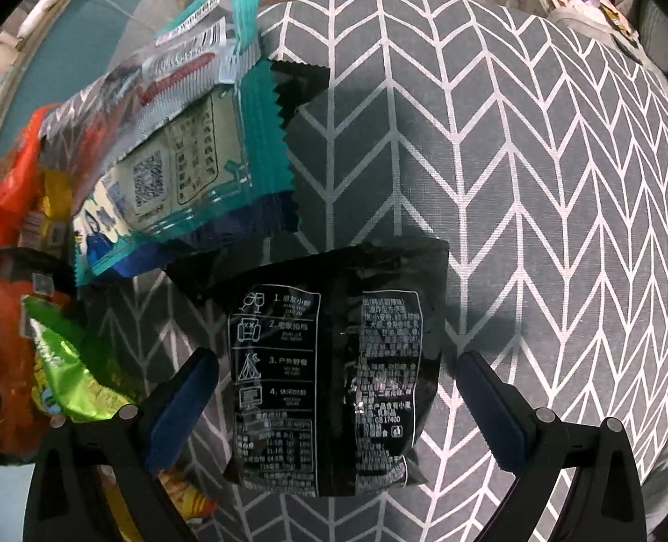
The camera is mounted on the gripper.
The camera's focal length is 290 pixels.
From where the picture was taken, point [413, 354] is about 9.8 cm away.
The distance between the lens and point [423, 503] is 11.2 cm.
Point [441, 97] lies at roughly 11.1 cm from the camera.
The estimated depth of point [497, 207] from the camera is 10.9 cm.
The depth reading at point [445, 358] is 11.2 cm.
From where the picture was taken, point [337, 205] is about 11.9 cm away.
